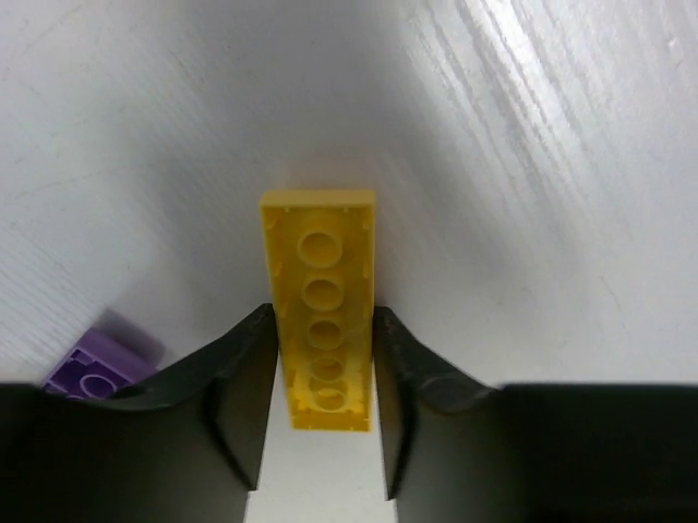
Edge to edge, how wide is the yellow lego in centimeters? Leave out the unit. 3
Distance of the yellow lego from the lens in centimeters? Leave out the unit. 12
